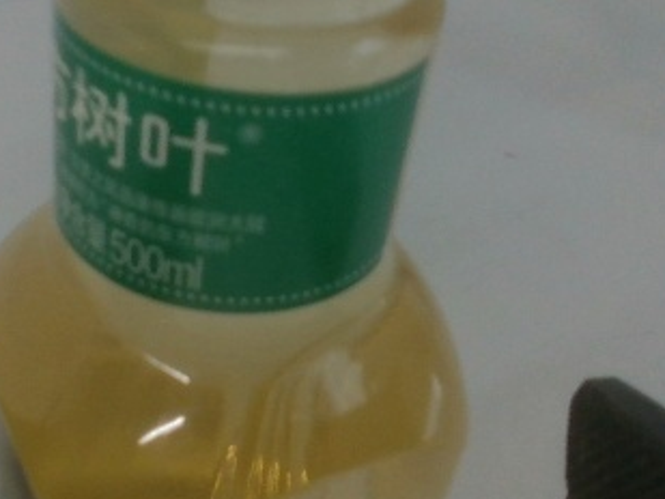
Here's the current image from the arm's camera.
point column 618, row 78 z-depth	49.9 cm
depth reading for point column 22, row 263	33.3 cm
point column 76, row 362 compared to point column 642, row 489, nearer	point column 642, row 489
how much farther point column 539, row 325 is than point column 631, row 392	22.4 cm
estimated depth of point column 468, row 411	30.5 cm
